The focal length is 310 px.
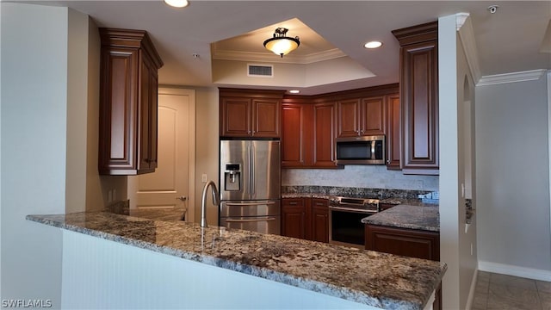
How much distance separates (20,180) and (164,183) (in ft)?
7.29

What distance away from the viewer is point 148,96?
280 centimetres

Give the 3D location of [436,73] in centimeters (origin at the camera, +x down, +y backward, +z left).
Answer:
(-61, -230, -122)

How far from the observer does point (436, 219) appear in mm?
2514

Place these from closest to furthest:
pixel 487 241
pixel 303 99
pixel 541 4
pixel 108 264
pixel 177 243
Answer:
pixel 177 243, pixel 108 264, pixel 541 4, pixel 487 241, pixel 303 99

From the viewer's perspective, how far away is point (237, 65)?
4.11 metres

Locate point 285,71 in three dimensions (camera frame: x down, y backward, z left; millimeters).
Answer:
(-1167, -4242, -138)

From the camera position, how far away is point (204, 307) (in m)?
1.17

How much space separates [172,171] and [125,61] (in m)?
2.04

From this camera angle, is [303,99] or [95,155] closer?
[95,155]

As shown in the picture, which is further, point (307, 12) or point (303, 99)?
point (303, 99)

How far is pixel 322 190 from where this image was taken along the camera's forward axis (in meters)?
5.03

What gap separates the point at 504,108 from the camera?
3.82 m

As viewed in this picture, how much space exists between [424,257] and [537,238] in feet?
8.13

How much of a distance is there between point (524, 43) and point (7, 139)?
4197 mm

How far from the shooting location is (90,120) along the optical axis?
224 centimetres

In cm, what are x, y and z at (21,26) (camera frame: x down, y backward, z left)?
(-87, -205, 171)

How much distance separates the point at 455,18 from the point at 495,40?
2.80 feet

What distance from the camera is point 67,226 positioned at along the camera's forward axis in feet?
5.45

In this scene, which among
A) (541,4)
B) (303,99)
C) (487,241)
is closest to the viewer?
(541,4)

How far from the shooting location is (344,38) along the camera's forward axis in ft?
8.61

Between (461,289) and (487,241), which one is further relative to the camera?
(487,241)

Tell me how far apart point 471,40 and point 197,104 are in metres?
3.34
